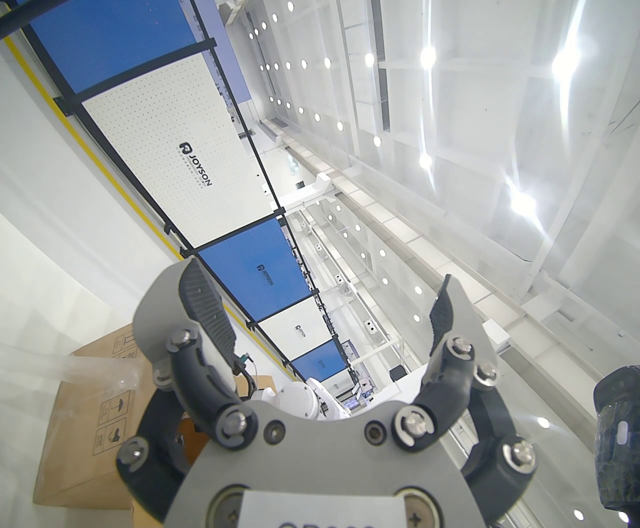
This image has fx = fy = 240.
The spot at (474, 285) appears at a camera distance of 546 centimeters.
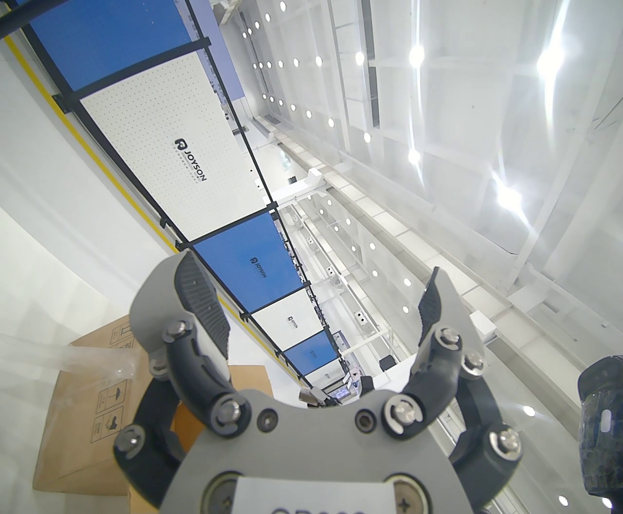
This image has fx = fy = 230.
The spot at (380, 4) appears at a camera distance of 452 centimeters.
